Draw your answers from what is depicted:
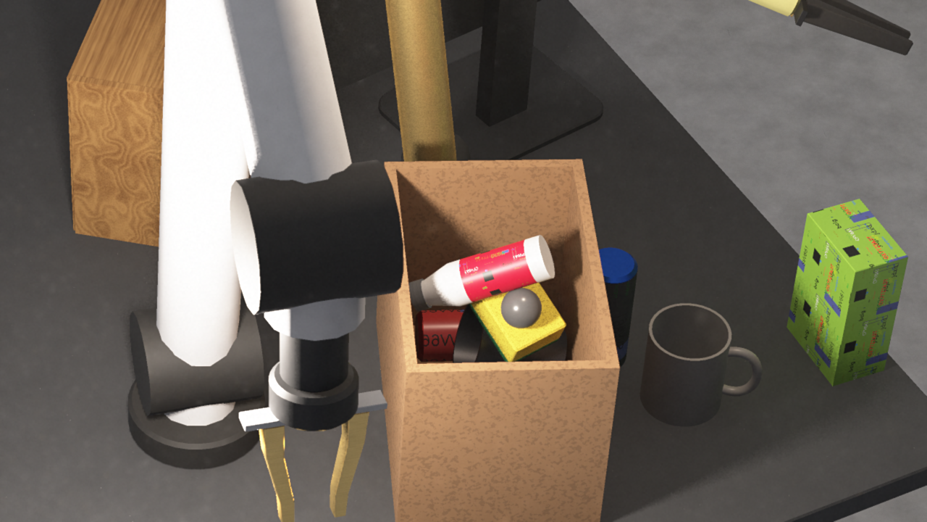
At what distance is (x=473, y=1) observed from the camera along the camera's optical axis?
10.625ft

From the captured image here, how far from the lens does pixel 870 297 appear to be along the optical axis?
3008 mm

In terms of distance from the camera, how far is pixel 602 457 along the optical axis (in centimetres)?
284.6

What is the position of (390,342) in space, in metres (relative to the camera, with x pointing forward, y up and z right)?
(2.924, -0.080, -0.072)

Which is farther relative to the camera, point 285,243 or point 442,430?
point 442,430

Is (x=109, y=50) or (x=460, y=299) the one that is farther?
(x=109, y=50)

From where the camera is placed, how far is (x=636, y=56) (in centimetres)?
451.7

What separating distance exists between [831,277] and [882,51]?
160.1 centimetres

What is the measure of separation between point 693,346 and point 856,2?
1.71 meters

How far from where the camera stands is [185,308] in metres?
2.81

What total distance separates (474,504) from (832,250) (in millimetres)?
458

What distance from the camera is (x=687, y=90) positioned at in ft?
14.64

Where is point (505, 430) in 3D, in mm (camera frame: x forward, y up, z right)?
(2809, -160, 40)

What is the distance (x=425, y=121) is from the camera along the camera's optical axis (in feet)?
9.97

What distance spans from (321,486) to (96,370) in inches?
11.02

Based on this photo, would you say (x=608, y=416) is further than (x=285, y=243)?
Yes

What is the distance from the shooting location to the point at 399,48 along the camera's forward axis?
2.98 m

